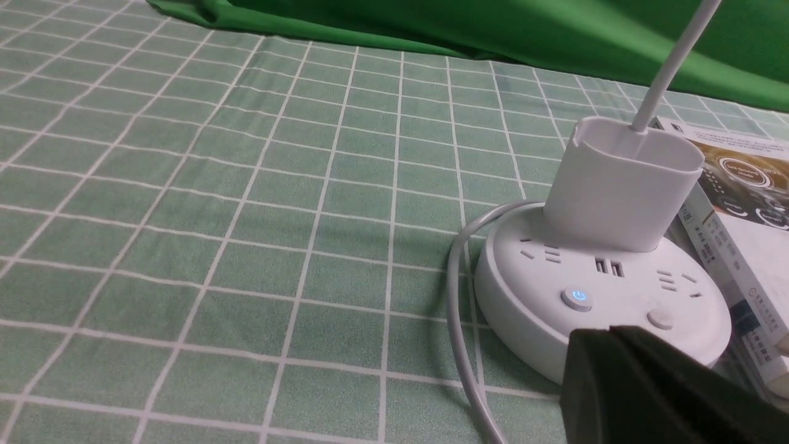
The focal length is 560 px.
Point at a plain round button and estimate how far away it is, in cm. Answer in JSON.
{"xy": [576, 298], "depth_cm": 27.9}
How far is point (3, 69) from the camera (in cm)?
44.9
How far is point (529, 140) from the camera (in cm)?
48.7
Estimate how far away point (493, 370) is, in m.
0.280
